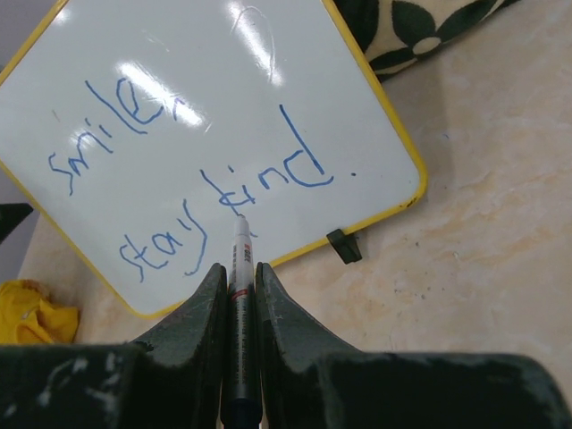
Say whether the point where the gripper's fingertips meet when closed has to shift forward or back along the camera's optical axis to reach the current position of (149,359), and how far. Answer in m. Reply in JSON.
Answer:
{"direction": "back", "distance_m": 0.108}

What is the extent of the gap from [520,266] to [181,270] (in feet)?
0.953

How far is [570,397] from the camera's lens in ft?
0.796

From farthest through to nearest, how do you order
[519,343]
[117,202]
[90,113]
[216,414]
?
[117,202], [90,113], [519,343], [216,414]

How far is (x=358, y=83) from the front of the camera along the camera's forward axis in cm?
27.0

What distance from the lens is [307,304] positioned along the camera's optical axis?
14.01 inches

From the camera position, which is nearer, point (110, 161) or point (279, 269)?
point (110, 161)

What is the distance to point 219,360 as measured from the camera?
9.1 cm

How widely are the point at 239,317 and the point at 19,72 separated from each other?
0.343m

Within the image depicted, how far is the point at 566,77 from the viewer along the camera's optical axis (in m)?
0.310

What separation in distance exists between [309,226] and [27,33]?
0.730 metres

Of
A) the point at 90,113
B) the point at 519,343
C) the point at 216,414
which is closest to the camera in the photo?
the point at 216,414

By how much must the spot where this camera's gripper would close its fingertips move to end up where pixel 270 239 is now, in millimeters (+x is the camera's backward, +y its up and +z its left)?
(-197, -1, -1)

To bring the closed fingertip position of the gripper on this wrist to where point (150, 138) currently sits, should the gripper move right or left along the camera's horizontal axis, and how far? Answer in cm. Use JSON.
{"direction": "left", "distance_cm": 10.1}

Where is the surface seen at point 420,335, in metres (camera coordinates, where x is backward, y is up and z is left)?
(-0.297, -0.091, -0.100)

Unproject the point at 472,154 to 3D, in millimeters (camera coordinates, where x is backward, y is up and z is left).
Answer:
(-326, 49, -150)

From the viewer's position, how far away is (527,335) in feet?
0.868

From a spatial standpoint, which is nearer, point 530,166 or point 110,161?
point 530,166

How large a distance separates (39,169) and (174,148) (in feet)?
0.521

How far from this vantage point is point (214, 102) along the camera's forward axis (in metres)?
0.298

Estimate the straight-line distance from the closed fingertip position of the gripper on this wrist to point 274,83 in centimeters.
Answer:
17.8

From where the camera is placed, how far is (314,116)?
0.942 feet

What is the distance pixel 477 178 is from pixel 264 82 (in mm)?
183

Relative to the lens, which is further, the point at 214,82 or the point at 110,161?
the point at 110,161

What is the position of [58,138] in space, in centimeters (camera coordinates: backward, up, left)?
(-34.7, 7.1, 21.5)

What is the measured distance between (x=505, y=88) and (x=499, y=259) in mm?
147

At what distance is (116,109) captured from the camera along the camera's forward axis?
0.320m
